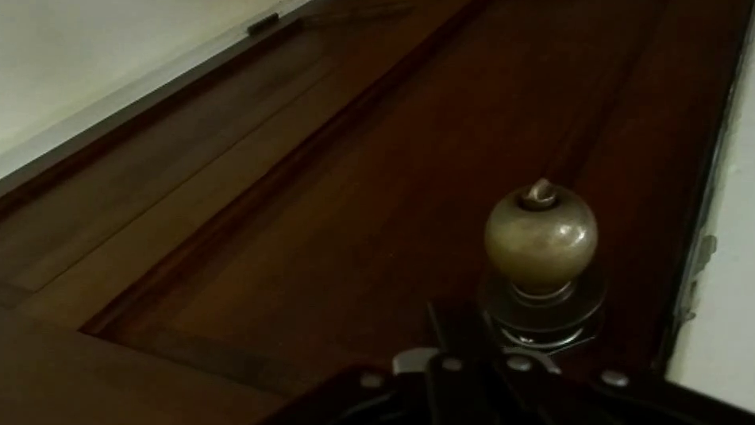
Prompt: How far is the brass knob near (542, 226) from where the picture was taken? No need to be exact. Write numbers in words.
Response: Twenty-seven centimetres.

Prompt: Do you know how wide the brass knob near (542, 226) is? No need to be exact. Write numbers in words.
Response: Five centimetres.

